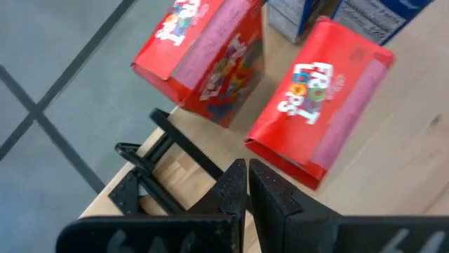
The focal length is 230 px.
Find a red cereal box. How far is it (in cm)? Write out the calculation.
Position in the image: (298, 134)
Endpoints: (279, 167), (358, 35)
Apparent size = √((358 − 279)² + (167 − 35)²) = 154 px
Actual size ≈ 7.1 cm
Depth = focal length × actual size / apparent size = 230 × 7.1 / 154 = 10.6 cm
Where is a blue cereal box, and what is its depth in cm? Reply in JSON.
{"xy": [292, 13], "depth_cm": 18.9}
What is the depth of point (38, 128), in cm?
145.9
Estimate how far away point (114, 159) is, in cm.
133.2
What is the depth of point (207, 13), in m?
0.115
